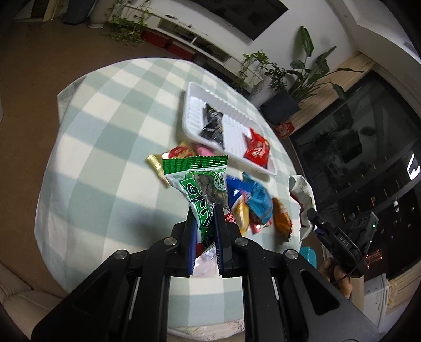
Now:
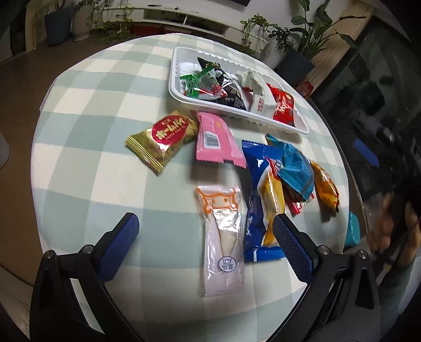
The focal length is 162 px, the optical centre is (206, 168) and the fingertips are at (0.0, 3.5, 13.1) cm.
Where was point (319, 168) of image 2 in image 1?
[278, 203]
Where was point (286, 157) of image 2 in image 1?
[254, 191]
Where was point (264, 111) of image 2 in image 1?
[245, 153]
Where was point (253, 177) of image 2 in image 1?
[229, 201]
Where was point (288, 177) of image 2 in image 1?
[253, 205]
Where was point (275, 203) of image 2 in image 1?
[241, 221]
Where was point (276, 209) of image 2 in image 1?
[242, 225]
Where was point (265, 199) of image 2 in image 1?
[236, 216]
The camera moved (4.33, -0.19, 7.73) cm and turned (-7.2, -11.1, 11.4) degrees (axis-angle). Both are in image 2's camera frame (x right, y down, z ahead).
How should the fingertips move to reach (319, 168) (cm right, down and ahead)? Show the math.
Same point in image 1: (278, 203)
Lens distortion: too large to triangulate
Depth: about 25.7 cm
Right of the camera: about 21.7 cm
Down from the camera: about 0.0 cm
From the fingertips = (right, down, depth) - fingertips = (21.7, 0.0, 25.7) - (0.0, 3.5, 13.1) = (21.7, -3.5, 12.6) cm
Between the fingers? no
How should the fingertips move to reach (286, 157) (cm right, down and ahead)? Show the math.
Same point in image 1: (254, 191)
Lens distortion: small
Without the rotation = (254, 191) rotated by (7.2, 11.1, -11.4) degrees = (292, 158)
Disparity in x = 292 - 286 = 6 px, too small to triangulate
Depth: about 19.8 cm
Right of the camera: about 10.8 cm
Down from the camera: about -1.5 cm
From the fingertips = (right, down, depth) - fingertips = (10.8, -1.5, 19.8) - (0.0, 3.5, 13.1) = (10.8, -5.0, 6.7) cm
Between the fingers? no
